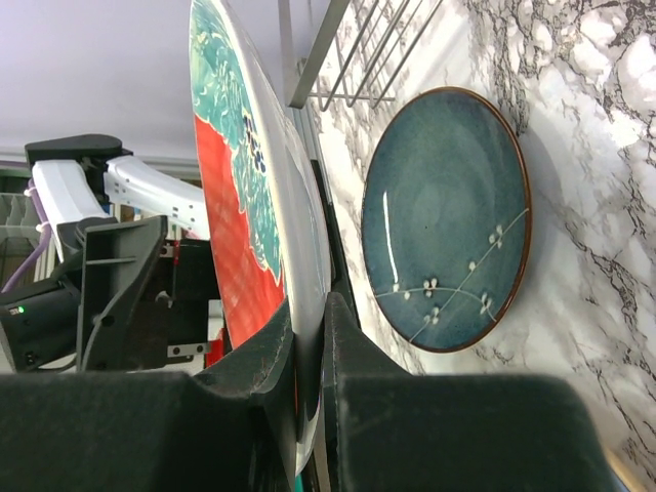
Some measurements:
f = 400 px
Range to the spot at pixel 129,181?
I'd say 55.8 cm.

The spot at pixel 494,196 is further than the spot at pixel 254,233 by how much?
By about 5.2 cm.

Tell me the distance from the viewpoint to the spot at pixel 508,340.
About 28.9 cm from the camera.

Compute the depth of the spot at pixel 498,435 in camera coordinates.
The depth is 3.0 cm.

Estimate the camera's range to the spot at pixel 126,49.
The camera is 61.0 cm from the spot at pixel 126,49.

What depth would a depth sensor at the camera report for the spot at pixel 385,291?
Around 39.9 cm.

